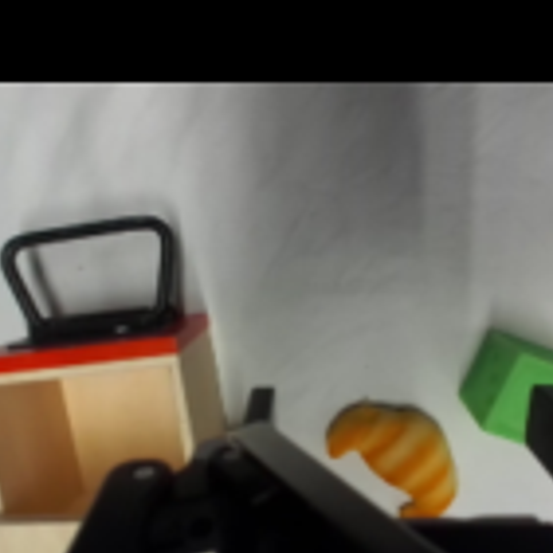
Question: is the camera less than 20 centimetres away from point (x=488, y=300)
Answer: No.

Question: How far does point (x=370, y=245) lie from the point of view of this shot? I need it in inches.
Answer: 12.6 inches.

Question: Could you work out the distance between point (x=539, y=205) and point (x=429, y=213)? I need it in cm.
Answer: 7.2 centimetres.

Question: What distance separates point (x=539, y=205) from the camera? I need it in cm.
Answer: 30.9 centimetres.

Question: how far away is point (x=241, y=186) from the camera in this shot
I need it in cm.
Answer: 31.7 centimetres.

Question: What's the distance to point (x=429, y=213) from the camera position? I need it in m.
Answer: 0.314 metres.

